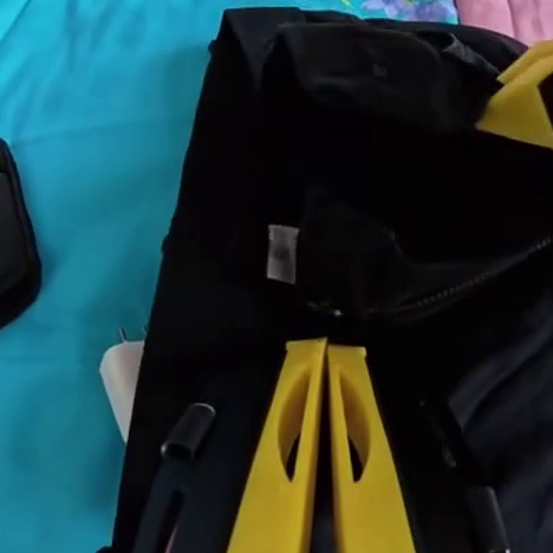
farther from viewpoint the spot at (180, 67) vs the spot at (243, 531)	the spot at (180, 67)
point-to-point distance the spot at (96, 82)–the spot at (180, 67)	6.3 centimetres
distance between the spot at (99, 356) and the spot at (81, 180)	11.0 centimetres
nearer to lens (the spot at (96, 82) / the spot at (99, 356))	the spot at (99, 356)
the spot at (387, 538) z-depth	5.9 centimetres
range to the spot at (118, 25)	26.2 centimetres
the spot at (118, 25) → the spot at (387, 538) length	34.9 centimetres
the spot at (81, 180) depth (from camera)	23.0 centimetres
